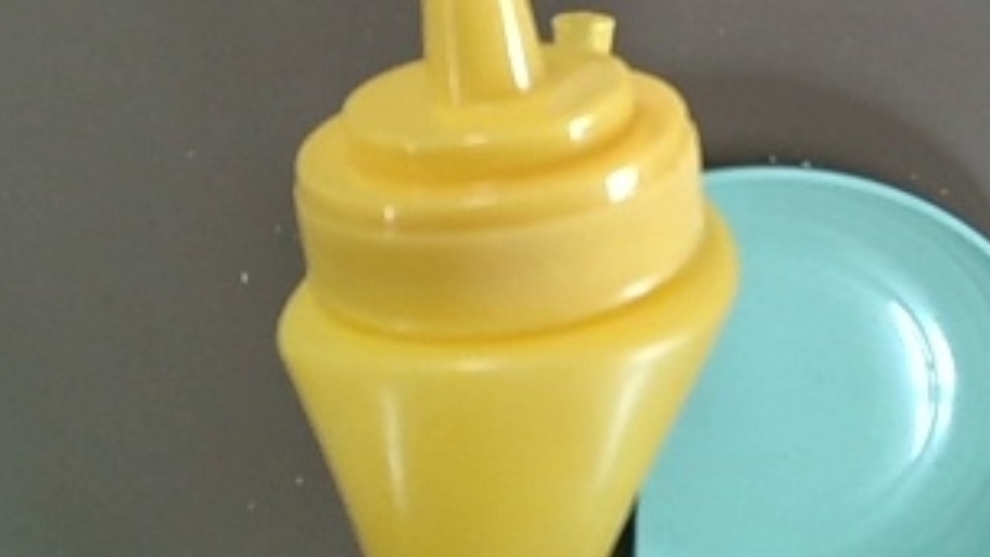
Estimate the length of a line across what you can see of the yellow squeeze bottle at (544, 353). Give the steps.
True span ~ 3.6 cm
Edges: (307, 277), (682, 398)
Span in pixels = sqrt((682 - 307)**2 + (398 - 277)**2) = 394 px
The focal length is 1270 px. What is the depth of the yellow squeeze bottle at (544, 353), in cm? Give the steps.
Distance from the camera = focal length * true span / span in pixels = 1270 * 3.6 / 394 = 11.6 cm
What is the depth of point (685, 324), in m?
0.114
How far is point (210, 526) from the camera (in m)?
0.443
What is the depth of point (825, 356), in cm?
40.3
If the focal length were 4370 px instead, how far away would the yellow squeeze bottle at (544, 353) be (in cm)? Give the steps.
Distance from the camera = focal length * true span / span in pixels = 4370 * 3.6 / 394 = 39.9 cm
